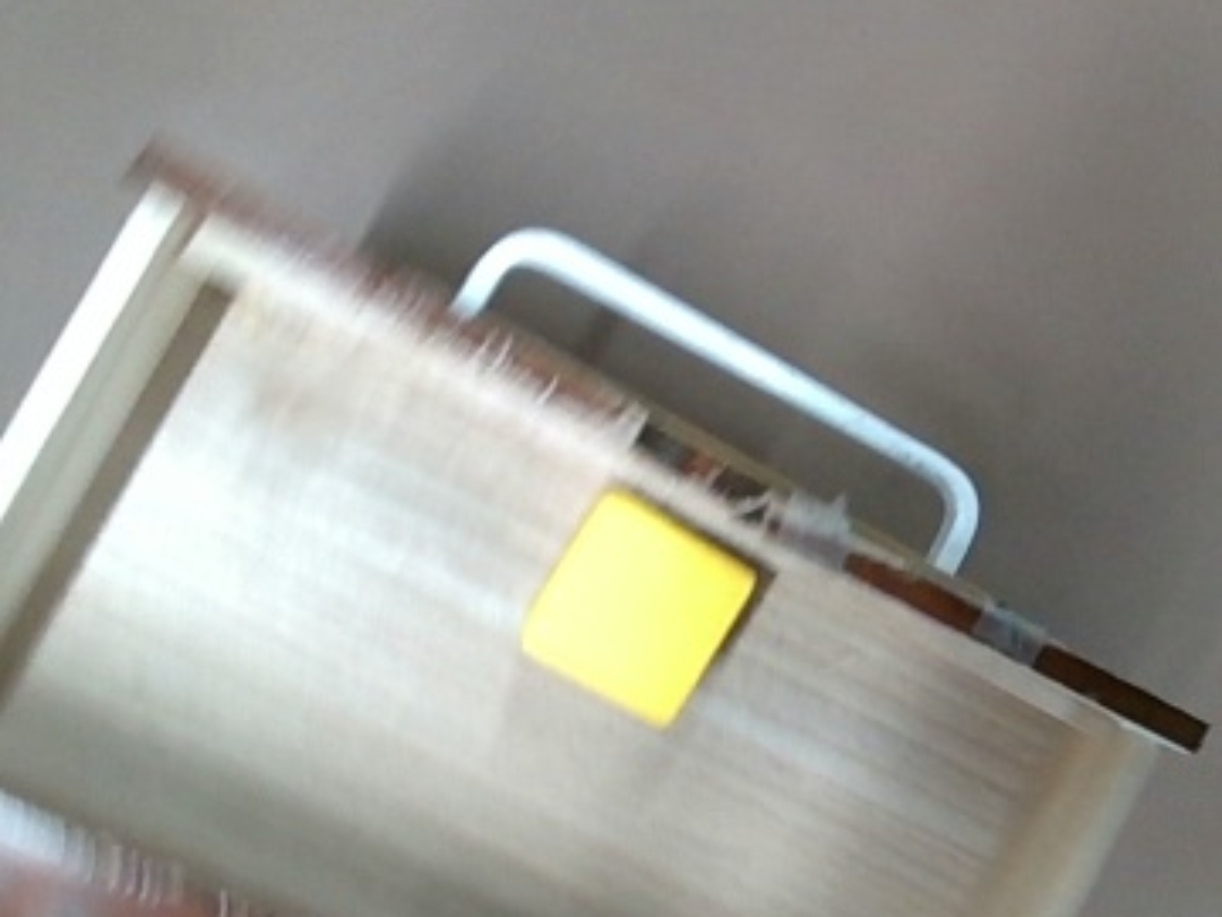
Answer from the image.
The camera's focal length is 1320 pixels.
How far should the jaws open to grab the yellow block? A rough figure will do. approximately 5 cm
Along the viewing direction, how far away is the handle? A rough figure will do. approximately 52 cm
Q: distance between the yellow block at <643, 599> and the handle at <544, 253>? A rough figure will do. approximately 19 cm
